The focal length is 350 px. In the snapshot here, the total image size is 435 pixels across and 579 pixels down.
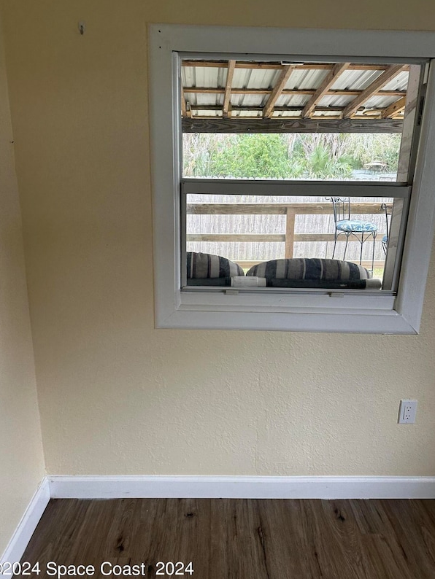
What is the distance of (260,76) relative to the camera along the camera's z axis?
4.35ft

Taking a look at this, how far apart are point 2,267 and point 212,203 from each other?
2.66 ft

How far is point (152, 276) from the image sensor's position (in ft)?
4.61

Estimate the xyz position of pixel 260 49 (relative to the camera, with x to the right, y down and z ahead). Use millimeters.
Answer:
(152, -853, 1221)

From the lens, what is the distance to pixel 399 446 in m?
1.57

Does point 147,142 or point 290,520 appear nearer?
point 147,142

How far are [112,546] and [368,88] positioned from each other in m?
2.07

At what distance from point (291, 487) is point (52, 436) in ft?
3.67

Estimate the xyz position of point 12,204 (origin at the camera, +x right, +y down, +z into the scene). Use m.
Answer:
(-0.76, -0.32, 1.29)

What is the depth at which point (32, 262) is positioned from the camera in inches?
54.9

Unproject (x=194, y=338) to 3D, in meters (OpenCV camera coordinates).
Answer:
(-0.10, 0.21, 1.47)

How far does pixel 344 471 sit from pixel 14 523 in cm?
139

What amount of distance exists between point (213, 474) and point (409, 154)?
1605mm

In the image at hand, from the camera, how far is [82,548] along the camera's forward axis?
1388mm

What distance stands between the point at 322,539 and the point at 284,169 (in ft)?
4.98

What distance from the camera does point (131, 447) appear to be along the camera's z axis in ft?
5.17

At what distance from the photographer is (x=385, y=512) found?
1556 mm

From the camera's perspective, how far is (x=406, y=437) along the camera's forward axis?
61.3 inches

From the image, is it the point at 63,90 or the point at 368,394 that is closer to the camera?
the point at 63,90

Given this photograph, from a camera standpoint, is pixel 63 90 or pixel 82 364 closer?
pixel 63 90

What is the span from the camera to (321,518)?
152 cm
